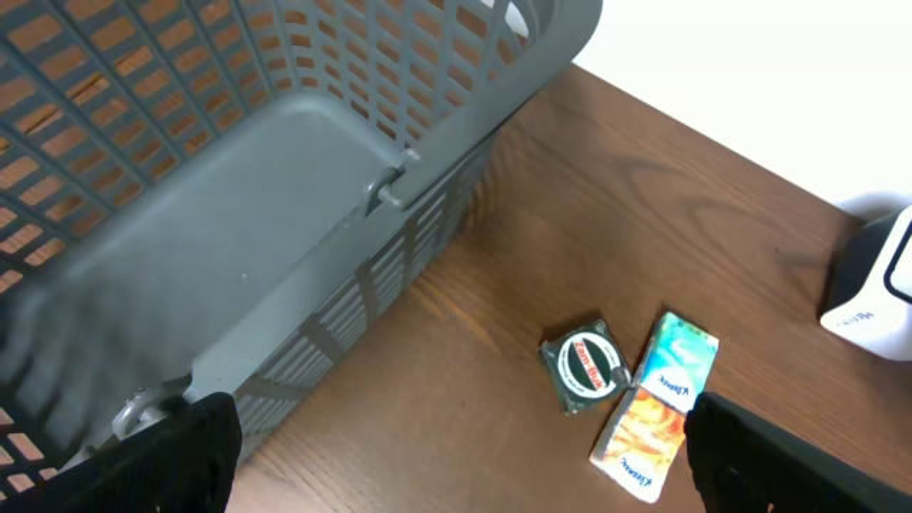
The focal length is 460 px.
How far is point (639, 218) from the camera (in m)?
0.486
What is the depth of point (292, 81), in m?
0.469
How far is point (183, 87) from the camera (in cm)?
38.0
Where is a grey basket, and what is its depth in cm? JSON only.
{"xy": [277, 123], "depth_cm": 48.2}
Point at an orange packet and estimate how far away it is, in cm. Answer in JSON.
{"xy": [641, 439], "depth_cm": 37.5}
